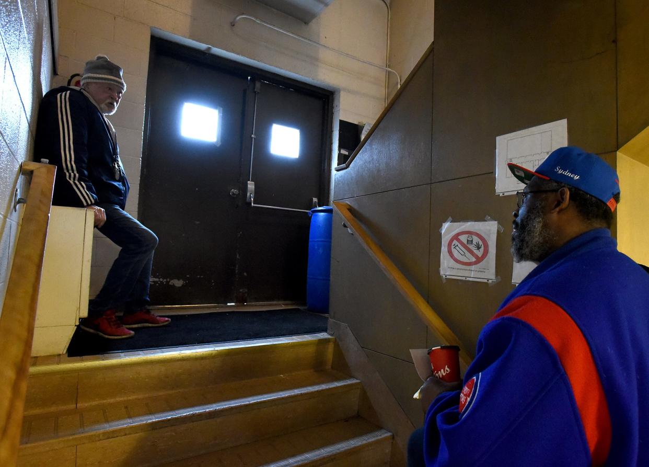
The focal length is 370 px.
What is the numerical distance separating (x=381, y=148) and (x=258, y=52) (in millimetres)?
1847

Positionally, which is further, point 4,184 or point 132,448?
point 132,448

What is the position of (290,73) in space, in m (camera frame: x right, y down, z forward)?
(-0.33, -1.54, 3.53)

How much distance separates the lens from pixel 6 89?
1.01 metres

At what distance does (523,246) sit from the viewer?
101 cm

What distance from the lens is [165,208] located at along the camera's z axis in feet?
10.1

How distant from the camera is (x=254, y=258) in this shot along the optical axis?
3.48m

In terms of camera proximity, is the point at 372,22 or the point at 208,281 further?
the point at 372,22

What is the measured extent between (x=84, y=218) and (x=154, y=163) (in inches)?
54.2

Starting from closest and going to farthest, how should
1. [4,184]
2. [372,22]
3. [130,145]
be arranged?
[4,184]
[130,145]
[372,22]

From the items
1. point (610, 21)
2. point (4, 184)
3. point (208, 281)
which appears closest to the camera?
point (4, 184)

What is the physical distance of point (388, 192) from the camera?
2135 mm

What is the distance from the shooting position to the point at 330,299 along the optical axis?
101 inches

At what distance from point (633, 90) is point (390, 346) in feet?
5.02

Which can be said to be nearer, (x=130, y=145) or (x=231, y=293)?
(x=130, y=145)

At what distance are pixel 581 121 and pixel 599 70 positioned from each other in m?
0.17

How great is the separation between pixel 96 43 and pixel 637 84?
312 centimetres

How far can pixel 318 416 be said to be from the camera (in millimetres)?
2018

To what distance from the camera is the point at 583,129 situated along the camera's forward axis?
129 cm

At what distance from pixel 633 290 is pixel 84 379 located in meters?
1.99

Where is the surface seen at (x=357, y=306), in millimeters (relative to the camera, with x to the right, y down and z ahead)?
(209, 460, 2307)

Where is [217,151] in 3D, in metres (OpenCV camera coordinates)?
(-0.97, -0.75, 3.34)

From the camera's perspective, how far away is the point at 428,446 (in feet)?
2.71
